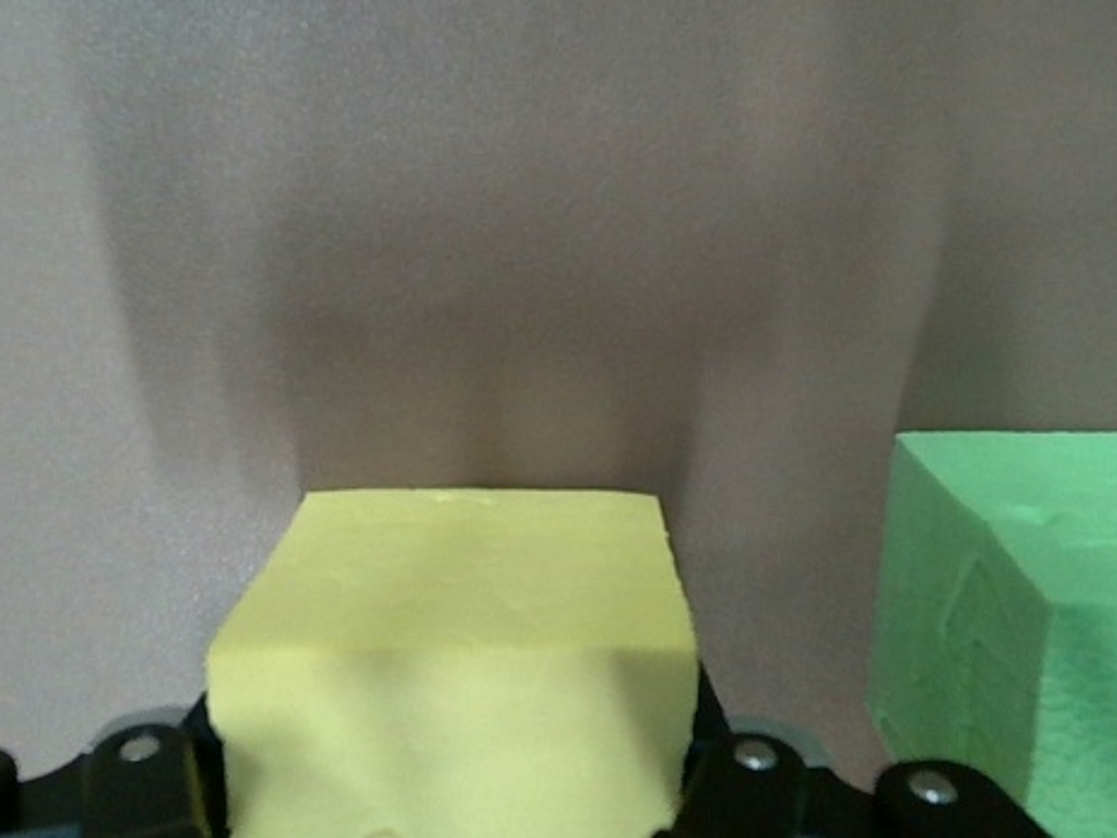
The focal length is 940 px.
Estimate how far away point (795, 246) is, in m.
0.16
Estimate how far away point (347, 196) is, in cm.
15.5
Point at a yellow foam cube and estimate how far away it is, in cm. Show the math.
Pixel: (453, 675)
Opposite edges: (210, 697), (694, 697)
Apparent size = 694 - 210 = 484 px
Actual size: about 5.9 cm
Distance from the camera = focal length * actual size / apparent size = 940 * 5.9 / 484 = 11.5 cm
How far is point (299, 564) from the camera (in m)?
0.14
